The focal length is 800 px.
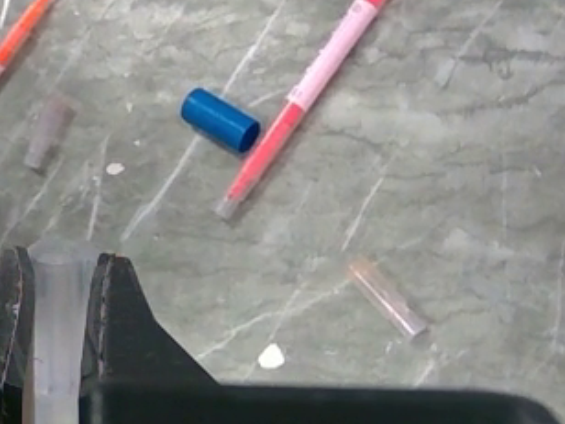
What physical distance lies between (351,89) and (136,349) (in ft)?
0.800

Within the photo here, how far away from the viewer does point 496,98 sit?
31.2 centimetres

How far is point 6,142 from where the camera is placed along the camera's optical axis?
366mm

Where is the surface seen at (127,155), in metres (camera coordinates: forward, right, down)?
(0.347, -0.069, -0.025)

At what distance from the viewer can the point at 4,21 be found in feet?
1.242

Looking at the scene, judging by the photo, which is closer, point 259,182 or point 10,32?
point 259,182

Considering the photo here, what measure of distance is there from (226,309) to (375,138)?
88 millimetres

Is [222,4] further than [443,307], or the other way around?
[222,4]

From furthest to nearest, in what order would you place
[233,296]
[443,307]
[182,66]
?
[182,66] → [233,296] → [443,307]

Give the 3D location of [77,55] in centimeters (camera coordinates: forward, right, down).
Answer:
(36.3, -9.6, -7.4)

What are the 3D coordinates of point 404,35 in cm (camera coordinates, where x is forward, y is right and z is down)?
(32.4, 4.6, -6.9)

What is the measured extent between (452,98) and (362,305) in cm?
8.4

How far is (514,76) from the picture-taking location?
311 mm

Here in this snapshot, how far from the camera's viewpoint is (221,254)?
329mm

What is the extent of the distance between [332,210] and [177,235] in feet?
0.214

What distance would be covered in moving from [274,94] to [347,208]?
0.186ft

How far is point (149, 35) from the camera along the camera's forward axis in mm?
355

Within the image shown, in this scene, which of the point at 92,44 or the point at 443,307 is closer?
the point at 443,307

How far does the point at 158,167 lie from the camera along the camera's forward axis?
1.122 ft

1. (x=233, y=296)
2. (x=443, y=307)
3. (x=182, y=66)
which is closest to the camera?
(x=443, y=307)

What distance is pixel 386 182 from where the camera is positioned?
31.7 centimetres

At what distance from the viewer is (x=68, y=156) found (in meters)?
0.355
